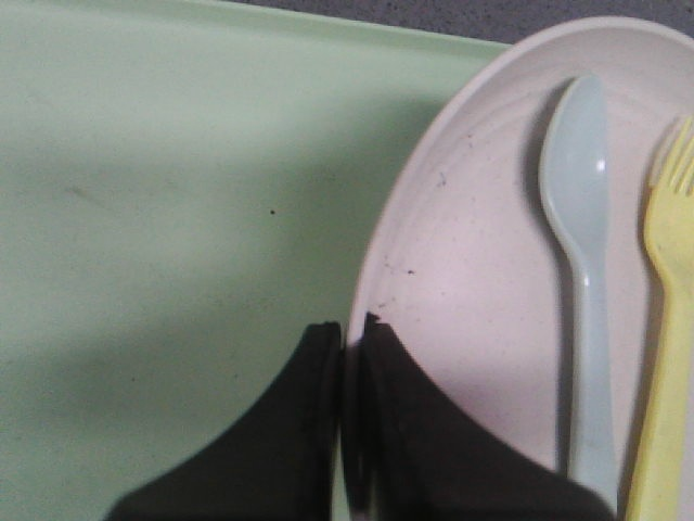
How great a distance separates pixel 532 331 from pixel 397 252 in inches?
2.13

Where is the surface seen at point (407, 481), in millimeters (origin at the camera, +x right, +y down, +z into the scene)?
(7, 30, 65)

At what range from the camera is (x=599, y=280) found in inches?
6.83

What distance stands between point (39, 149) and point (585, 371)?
8.06 inches

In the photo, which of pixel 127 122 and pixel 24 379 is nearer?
pixel 24 379

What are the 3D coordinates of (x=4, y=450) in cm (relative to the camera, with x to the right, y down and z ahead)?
(-10.8, 6.8, 16.9)

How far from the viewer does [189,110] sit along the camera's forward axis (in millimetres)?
226

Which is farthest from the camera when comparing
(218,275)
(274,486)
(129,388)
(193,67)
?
(193,67)

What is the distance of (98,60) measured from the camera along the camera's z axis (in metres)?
0.216

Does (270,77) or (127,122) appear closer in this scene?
(127,122)

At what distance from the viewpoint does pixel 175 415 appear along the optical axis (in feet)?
0.631

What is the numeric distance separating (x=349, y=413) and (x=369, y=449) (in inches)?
0.63

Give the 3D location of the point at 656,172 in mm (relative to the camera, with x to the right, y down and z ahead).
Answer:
(108, -22, 187)

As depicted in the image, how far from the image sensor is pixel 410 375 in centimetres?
9.5

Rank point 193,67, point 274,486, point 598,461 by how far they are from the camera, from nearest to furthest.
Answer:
point 274,486 < point 598,461 < point 193,67

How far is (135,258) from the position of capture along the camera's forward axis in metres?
0.201

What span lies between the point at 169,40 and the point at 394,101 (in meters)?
0.109

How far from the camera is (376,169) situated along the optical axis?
254 millimetres

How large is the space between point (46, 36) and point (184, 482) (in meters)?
0.208

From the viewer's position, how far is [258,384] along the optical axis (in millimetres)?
207

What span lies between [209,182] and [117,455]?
4.17 inches

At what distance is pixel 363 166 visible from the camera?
0.251 metres

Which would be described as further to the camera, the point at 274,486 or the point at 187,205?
the point at 187,205
